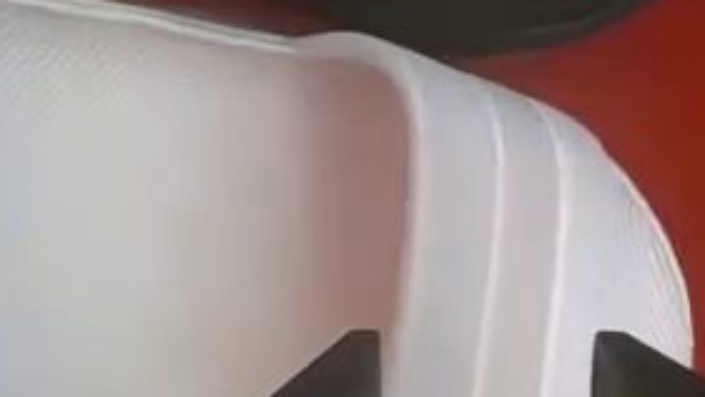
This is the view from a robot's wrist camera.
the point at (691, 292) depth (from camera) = 9.8 in
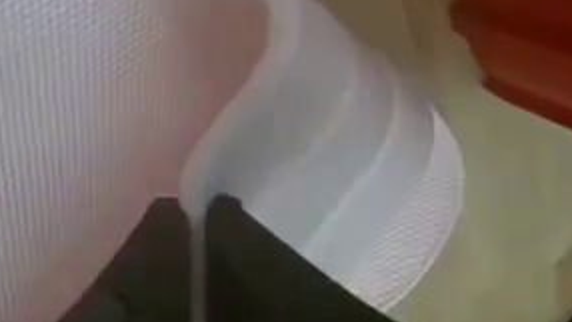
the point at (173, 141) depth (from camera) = 5.8 in
